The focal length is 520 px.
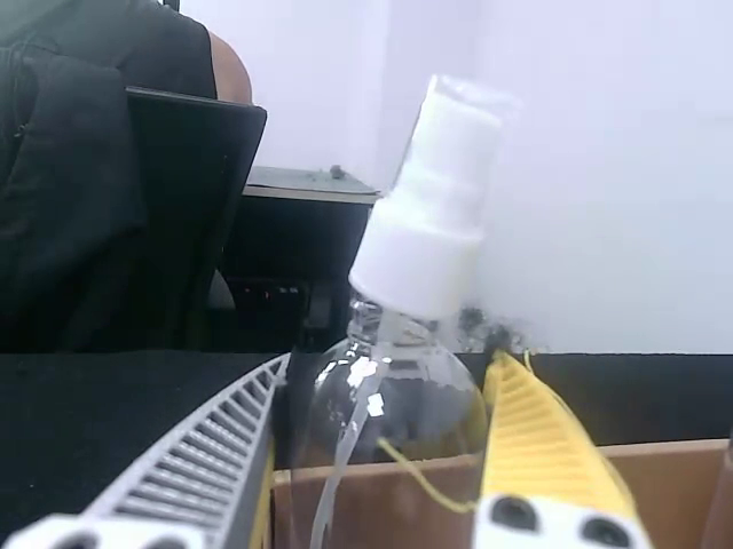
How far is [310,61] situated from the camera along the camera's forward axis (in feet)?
5.017

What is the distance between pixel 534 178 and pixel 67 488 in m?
1.000

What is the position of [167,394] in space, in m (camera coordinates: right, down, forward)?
(-0.092, 0.063, 0.259)

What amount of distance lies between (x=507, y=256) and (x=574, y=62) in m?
0.399

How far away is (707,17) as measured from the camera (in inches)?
27.23

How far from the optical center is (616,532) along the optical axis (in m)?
0.071

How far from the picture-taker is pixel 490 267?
1.191m

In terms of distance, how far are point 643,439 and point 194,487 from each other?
255 millimetres

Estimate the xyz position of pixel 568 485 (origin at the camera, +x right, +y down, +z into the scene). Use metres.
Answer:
(0.034, 0.035, 0.083)

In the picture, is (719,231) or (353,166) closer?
(719,231)

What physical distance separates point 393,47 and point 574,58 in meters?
0.625

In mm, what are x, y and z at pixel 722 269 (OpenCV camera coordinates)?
(480, 4, 680)

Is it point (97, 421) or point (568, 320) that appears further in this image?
point (568, 320)

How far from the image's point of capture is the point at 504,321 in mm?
1149

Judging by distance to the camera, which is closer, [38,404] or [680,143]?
[38,404]

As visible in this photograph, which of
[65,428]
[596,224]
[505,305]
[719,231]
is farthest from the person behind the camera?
[505,305]

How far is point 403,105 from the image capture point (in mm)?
1458

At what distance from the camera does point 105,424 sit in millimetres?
233

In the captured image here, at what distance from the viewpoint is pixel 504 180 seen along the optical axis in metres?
1.134

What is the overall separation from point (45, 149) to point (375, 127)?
119.5 centimetres

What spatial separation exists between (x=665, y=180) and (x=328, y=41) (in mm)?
1057

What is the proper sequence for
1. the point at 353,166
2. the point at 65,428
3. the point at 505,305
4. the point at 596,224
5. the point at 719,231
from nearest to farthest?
the point at 65,428, the point at 719,231, the point at 596,224, the point at 505,305, the point at 353,166

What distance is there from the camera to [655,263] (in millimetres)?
777
